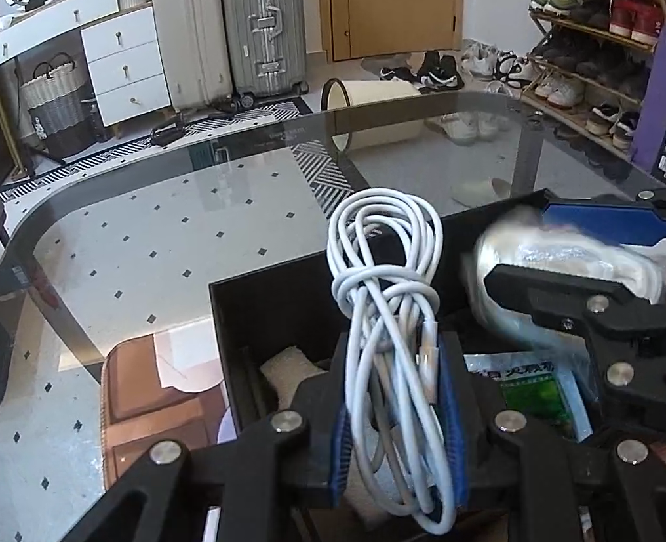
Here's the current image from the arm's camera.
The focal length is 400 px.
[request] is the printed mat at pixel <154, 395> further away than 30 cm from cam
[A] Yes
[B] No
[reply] B
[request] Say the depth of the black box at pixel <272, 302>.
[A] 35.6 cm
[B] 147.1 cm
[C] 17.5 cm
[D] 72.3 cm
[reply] C
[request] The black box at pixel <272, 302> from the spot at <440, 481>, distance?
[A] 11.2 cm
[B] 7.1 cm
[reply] A
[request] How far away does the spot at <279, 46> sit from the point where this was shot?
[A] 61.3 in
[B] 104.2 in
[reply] A
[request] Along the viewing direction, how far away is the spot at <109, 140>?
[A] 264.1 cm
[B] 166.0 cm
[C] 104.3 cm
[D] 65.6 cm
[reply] B
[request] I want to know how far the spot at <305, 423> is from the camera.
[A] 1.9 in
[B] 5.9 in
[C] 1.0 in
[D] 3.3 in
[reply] D
